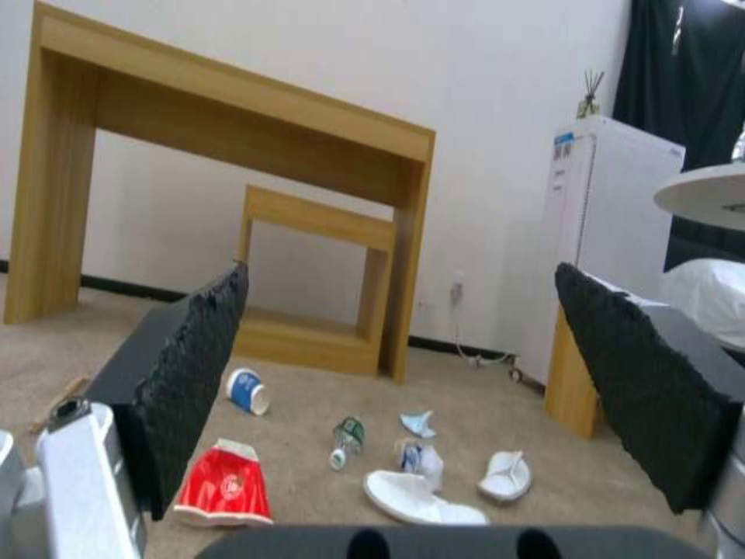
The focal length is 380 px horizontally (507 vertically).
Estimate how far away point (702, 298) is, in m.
2.252
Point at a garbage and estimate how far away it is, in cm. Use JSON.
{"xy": [244, 389], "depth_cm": 104.7}
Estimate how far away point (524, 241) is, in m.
2.416
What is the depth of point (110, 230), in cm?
187.1
